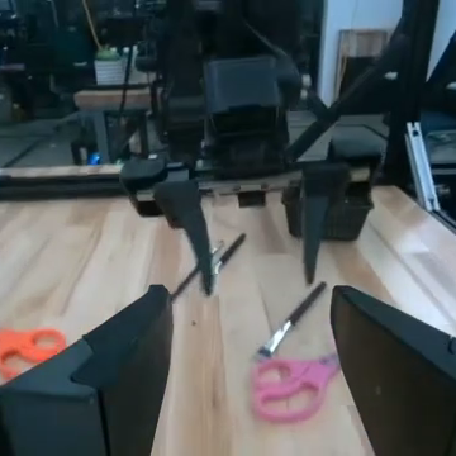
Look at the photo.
(1) Which one's closer to the fingers, the pink scissors @ (310, 374) or the orange scissors @ (14, 343)? Tell me briefly.
Solution: the pink scissors
